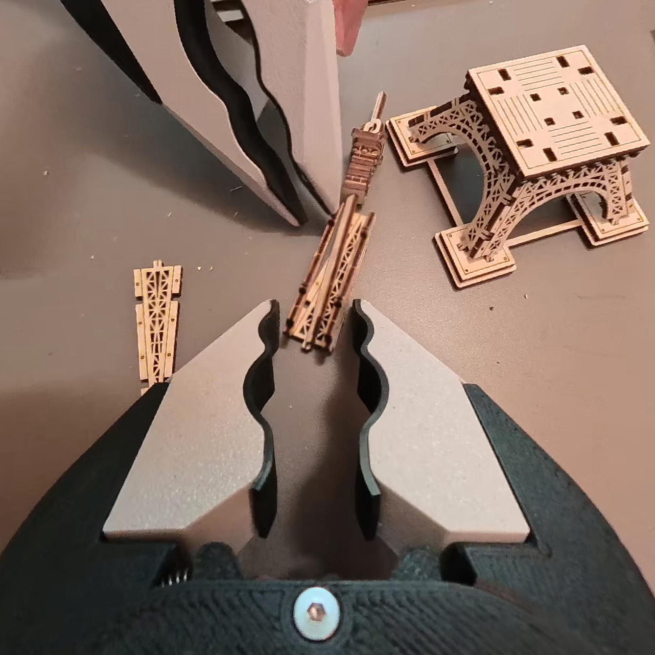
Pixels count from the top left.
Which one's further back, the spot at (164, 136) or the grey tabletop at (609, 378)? The spot at (164, 136).
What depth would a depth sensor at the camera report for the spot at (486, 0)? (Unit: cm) Roughly 20.8 cm.
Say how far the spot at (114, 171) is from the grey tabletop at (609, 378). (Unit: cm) Roughly 21.9 cm.
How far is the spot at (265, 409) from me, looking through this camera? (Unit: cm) Roughly 14.4 cm.
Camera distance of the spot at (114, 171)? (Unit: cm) Roughly 17.4 cm.
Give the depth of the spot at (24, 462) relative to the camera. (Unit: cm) Roughly 13.6 cm.
